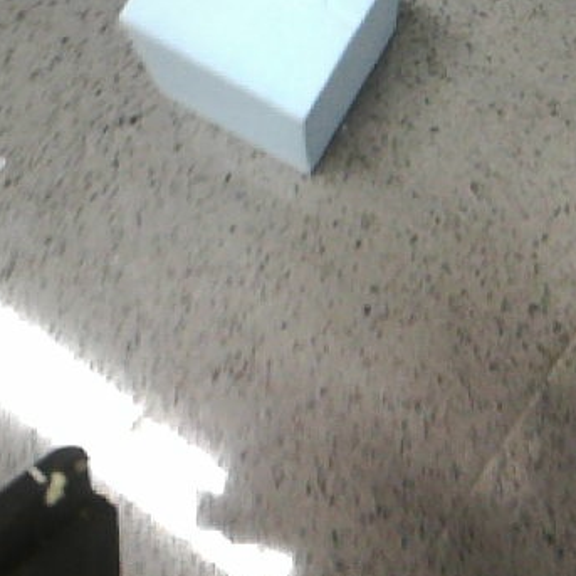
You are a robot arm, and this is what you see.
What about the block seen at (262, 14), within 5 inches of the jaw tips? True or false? False.
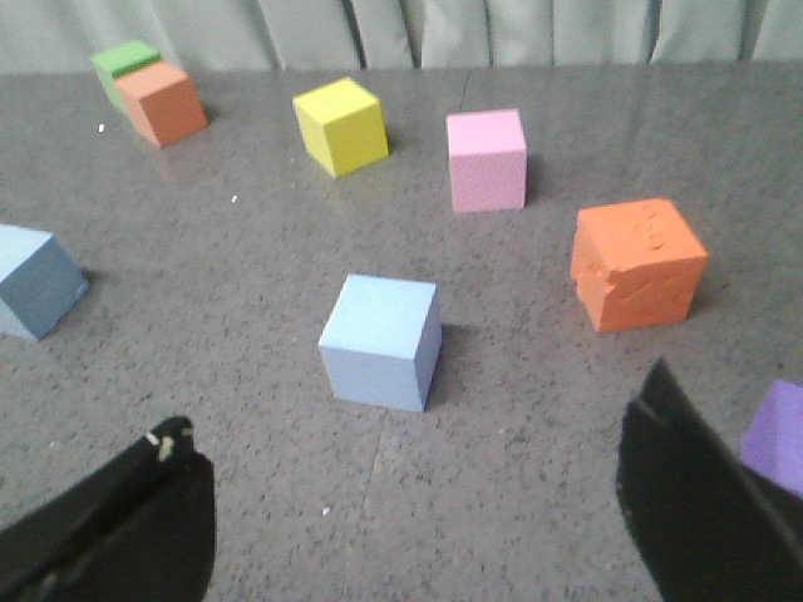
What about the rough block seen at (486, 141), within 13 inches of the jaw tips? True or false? False.
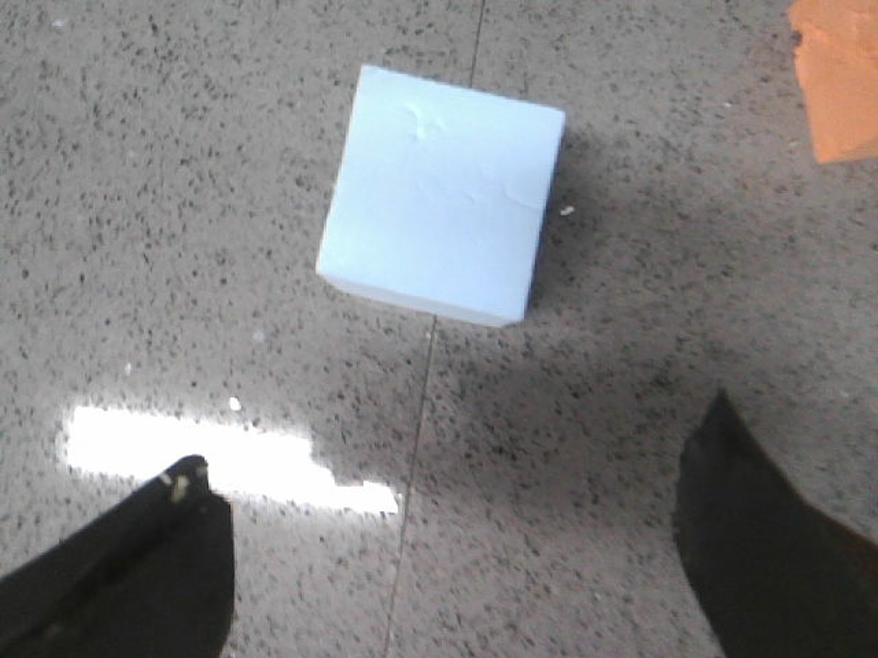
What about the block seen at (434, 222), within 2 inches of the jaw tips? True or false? False.
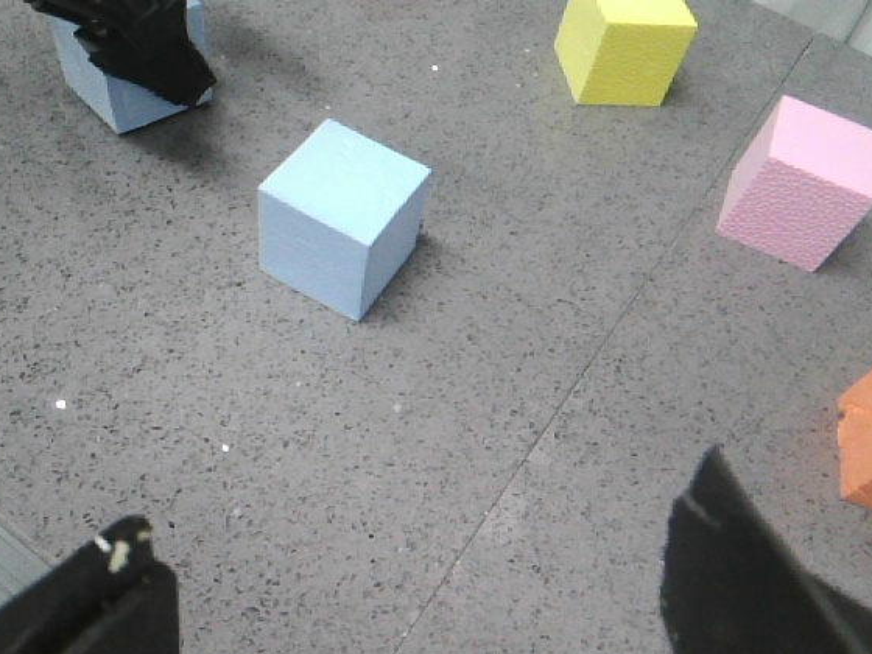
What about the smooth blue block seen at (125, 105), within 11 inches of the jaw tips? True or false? False.
